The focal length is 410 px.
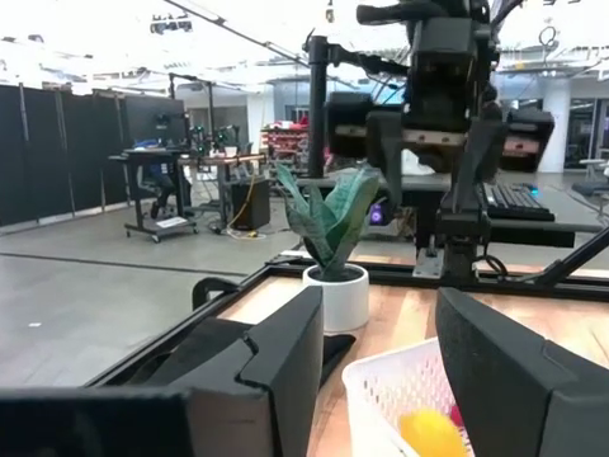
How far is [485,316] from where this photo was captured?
0.08 m

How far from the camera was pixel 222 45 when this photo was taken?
5.21 metres

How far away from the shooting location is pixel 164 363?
1.684 feet

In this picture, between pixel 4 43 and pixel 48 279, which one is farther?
pixel 4 43

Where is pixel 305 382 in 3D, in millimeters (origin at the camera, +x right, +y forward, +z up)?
(0, 79, -30)

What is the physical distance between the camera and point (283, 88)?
5247mm

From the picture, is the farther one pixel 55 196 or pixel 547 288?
pixel 55 196

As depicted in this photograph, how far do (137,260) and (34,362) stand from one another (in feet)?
5.07

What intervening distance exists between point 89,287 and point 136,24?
3643 mm

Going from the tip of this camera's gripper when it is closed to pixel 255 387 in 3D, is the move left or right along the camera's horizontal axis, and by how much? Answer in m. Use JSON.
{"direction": "left", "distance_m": 0.027}

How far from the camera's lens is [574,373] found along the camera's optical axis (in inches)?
2.27

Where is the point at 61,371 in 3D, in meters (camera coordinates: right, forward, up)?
(-1.197, 2.135, -0.709)

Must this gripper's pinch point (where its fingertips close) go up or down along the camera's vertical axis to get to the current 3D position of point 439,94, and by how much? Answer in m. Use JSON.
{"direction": "up", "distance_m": 0.127}

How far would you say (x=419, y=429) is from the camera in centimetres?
33.9

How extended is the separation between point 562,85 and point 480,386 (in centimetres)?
541.7

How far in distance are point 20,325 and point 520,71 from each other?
5110 mm

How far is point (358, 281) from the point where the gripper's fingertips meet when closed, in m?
0.50

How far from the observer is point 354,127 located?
1.110 ft

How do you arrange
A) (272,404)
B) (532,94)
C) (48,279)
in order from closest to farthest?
1. (272,404)
2. (48,279)
3. (532,94)

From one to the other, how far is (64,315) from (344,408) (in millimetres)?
2838

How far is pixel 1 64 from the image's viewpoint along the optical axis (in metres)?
4.93

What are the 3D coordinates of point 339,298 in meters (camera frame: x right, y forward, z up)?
(0.052, 0.594, -0.102)

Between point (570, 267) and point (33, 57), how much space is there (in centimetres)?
615.3

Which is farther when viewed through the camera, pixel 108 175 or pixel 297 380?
pixel 108 175

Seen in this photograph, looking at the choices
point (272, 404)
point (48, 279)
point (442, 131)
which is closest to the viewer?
point (272, 404)

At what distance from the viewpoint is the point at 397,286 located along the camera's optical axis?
0.77 metres

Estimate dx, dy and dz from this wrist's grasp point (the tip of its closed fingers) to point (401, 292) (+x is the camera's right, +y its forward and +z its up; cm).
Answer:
(15.8, 63.0, -9.7)
